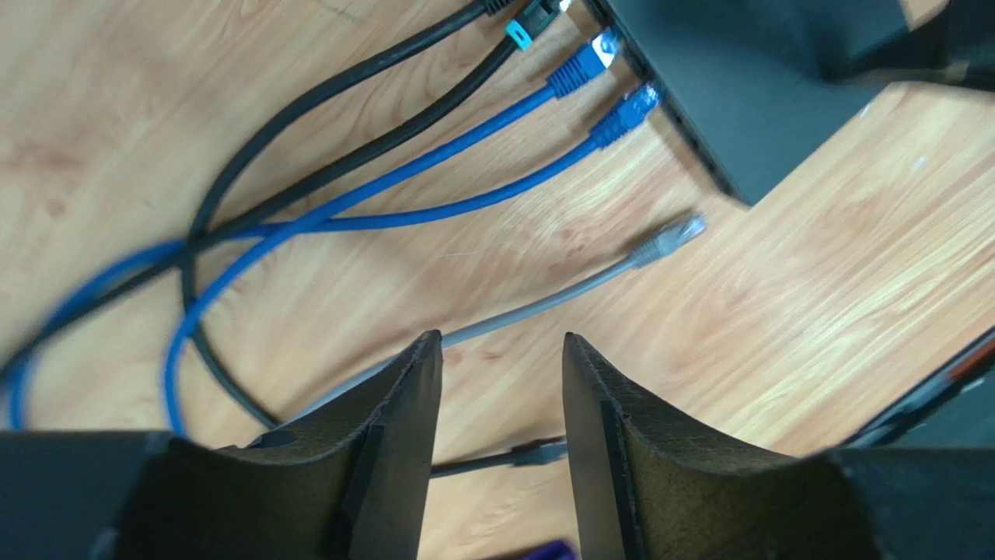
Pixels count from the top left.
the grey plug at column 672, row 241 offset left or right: right by 8.5 cm
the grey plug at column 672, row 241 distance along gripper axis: 10.1 cm
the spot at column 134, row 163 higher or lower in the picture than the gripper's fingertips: higher
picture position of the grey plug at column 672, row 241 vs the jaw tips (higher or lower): higher
